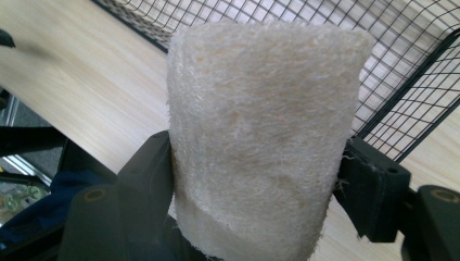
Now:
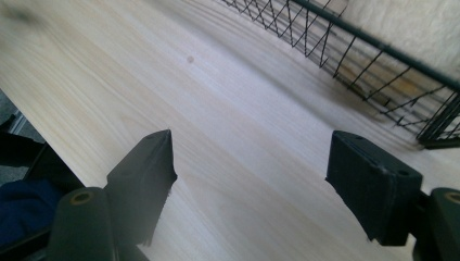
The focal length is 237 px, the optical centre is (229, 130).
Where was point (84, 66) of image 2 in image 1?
[104, 98]
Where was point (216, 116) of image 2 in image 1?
hidden
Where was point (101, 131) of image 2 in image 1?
[131, 148]
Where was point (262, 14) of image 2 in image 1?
hidden
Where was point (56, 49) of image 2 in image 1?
[76, 82]
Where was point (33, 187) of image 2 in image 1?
[80, 176]
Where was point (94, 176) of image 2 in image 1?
hidden
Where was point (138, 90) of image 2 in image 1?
[152, 119]
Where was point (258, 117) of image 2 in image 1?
hidden
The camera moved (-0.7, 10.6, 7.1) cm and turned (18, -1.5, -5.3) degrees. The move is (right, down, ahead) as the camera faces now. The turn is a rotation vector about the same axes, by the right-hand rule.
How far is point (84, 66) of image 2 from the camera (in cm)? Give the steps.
Same point in image 1: (104, 98)
Lens distortion: small
With the camera's turn undone = (104, 98) rotated by (-18, 1.5, 5.3) degrees = (112, 162)
Disparity in y = 162 - 66 = 96 px
Pixels from centre = 162 - 130 = 32 px
Depth = (focal length * move down - pixels from centre * move ahead) / disparity = (237 * 10.6 - 32 * 7.1) / 96 = (2512.2 - 227.2) / 96 = 2285 / 96 = 23.8 cm
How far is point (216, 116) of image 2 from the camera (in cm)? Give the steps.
Same point in image 1: hidden, so can't triangulate
Depth ~ 19.2 cm
